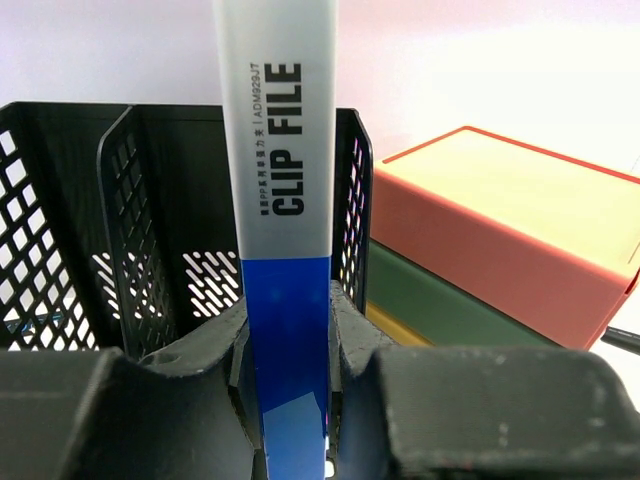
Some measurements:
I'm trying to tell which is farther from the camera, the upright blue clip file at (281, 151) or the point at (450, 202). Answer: the point at (450, 202)
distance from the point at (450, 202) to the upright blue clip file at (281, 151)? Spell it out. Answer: two hundred fifty-one millimetres
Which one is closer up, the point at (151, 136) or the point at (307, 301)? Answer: the point at (307, 301)
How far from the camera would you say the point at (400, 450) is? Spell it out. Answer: twenty-nine millimetres
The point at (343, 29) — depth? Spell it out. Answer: four hundred fifty-four millimetres
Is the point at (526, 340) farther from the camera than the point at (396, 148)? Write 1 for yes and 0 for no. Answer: 0
